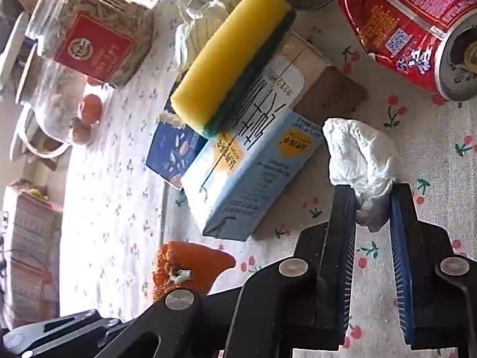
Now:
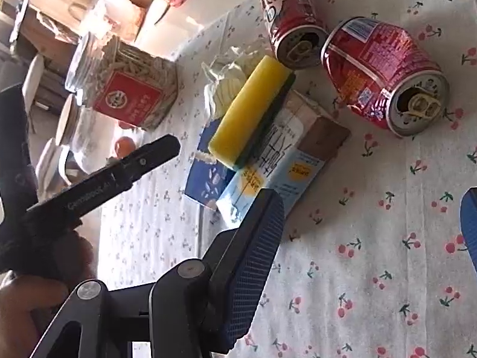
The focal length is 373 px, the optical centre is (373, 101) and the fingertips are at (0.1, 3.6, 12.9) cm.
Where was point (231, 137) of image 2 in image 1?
[203, 91]
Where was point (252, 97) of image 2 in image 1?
[234, 37]
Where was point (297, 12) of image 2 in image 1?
out of view
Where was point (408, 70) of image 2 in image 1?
[472, 1]
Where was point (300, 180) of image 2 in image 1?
[295, 156]
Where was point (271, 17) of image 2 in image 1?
out of view
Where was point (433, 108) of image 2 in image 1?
out of view
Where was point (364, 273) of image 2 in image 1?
[381, 292]
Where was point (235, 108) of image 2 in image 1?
[210, 51]
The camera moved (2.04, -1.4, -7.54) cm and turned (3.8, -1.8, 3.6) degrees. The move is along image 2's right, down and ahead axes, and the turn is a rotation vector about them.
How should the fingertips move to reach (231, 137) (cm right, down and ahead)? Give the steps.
In image 1: (203, 91)
Lens distortion: too large to triangulate
Depth: about 25.3 cm
Right of the camera: about -10.2 cm
Down from the camera: about 2.6 cm
From the fingertips = (right, down, depth) - fingertips = (-10.2, 2.6, 25.3) - (0.1, 3.6, 12.9) = (-10.3, -1.0, 12.4) cm
Between the fingers? no
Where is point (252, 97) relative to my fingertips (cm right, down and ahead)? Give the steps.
In image 1: (234, 37)
Lens distortion: too large to triangulate
Depth: about 26.6 cm
Right of the camera: about -9.0 cm
Down from the camera: about -0.3 cm
From the fingertips = (right, down, depth) - fingertips = (-9.0, -0.3, 26.6) - (0.1, 3.6, 12.9) = (-9.1, -3.9, 13.7) cm
Between the fingers? no
